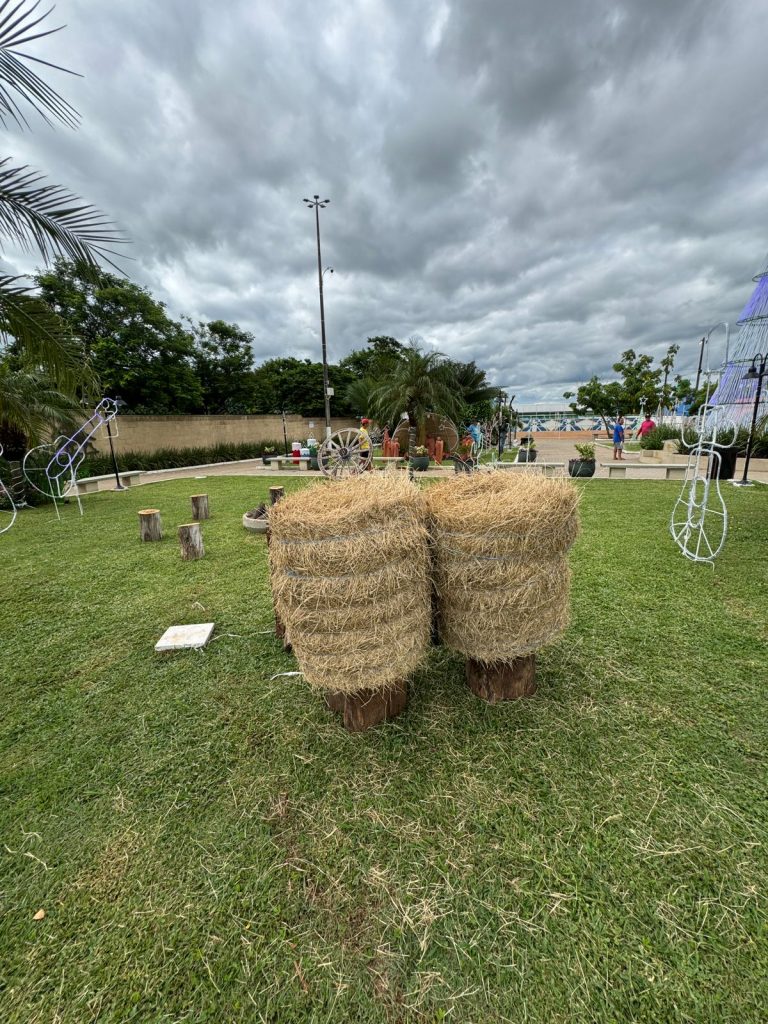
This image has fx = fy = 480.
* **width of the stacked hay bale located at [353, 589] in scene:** 0.8 m
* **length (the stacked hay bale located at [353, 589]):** 1.2 m
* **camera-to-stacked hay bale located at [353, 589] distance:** 2.4 m
